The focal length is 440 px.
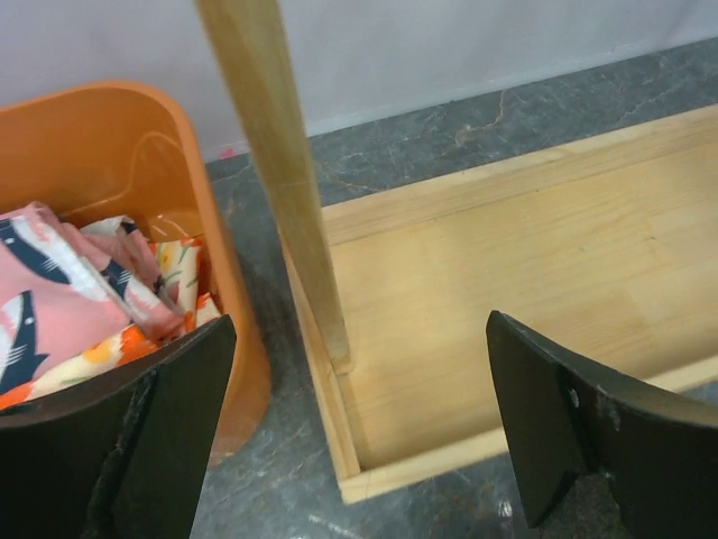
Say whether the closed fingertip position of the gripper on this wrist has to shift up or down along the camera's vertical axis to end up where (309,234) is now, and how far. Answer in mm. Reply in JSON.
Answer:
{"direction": "up", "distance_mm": 33}

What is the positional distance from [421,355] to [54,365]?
28.0 centimetres

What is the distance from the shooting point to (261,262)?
43.5 cm

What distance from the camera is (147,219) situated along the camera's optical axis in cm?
42.3

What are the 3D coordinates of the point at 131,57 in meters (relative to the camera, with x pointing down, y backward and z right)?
(-0.189, -0.385, -0.207)

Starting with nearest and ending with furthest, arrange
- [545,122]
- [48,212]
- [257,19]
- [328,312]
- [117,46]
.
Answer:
[257,19] → [328,312] → [48,212] → [117,46] → [545,122]

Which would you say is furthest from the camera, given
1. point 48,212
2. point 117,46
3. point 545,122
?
point 545,122

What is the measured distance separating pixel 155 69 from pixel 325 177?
189 millimetres

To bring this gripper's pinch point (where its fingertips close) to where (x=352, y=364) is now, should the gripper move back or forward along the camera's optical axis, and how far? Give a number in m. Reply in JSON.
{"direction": "forward", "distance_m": 0.229}

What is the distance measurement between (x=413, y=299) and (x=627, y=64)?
0.421 meters

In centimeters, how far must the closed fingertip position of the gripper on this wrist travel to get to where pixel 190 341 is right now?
5.6

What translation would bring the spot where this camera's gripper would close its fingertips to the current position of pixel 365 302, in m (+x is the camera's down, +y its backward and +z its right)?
(0.011, -0.260, 0.001)

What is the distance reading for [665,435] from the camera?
6.1 cm

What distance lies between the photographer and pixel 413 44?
45.5 centimetres

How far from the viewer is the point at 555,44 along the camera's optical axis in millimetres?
506

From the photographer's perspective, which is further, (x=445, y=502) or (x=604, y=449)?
(x=445, y=502)

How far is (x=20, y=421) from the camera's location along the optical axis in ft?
0.217

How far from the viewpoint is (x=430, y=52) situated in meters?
0.469

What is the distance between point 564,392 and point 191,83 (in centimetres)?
44.4

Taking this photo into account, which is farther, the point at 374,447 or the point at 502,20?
the point at 502,20

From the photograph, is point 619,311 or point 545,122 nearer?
point 619,311

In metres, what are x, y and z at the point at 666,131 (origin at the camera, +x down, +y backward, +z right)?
(-0.138, -0.433, 0.300)

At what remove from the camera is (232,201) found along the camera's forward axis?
46.7 centimetres

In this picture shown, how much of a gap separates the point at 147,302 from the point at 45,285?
73 millimetres

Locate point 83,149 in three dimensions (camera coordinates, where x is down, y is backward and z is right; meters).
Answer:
(-0.096, -0.344, -0.223)

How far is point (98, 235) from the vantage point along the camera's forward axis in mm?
375

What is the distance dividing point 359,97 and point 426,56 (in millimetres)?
84
